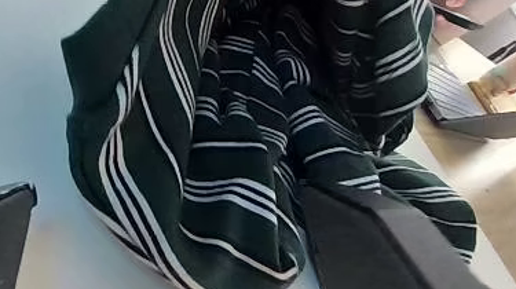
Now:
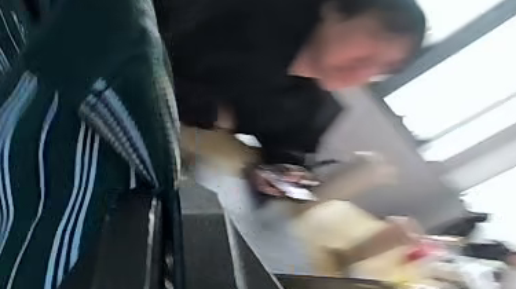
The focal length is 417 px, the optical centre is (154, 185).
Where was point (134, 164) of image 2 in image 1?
moved
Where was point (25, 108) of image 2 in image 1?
moved
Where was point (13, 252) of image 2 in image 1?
moved
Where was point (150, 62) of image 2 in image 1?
moved
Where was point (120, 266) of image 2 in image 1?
on the gripper
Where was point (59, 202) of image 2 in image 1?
moved
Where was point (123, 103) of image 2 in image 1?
moved
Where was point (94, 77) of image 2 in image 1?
moved
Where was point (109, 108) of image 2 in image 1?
moved
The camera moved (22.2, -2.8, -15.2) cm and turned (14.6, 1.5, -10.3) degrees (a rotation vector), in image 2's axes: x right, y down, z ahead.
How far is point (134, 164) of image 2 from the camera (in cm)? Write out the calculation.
In image 1: it moved, so can't triangulate
Depth by eye ~ 9.6 cm
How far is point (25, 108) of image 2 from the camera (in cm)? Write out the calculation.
In image 1: it moved, so can't triangulate
Depth by eye ~ 12.1 cm
